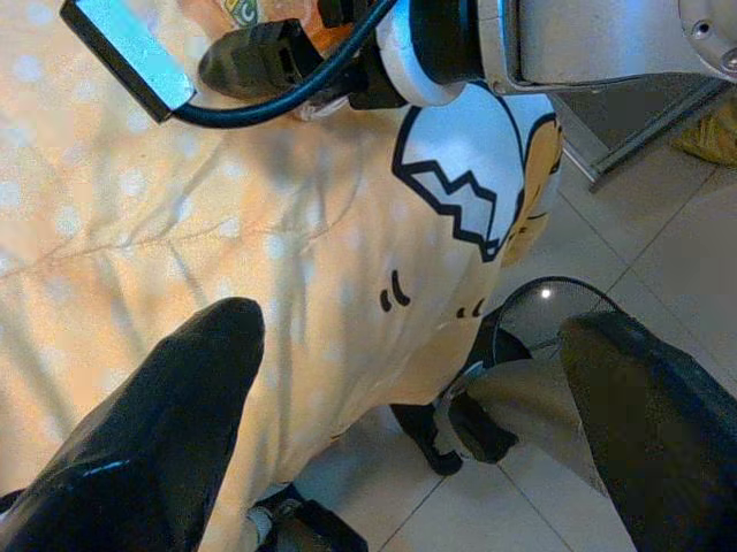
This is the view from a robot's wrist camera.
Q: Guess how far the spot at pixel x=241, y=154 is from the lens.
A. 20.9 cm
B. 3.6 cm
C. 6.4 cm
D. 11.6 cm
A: A. 20.9 cm
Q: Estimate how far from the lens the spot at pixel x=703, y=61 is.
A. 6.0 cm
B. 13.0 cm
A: B. 13.0 cm
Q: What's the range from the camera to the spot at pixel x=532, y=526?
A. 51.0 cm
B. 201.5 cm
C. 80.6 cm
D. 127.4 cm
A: C. 80.6 cm
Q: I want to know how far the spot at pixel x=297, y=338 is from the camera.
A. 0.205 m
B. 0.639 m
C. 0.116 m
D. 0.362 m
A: A. 0.205 m
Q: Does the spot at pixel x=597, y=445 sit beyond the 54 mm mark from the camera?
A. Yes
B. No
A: A. Yes
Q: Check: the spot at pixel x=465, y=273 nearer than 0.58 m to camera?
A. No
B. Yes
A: B. Yes
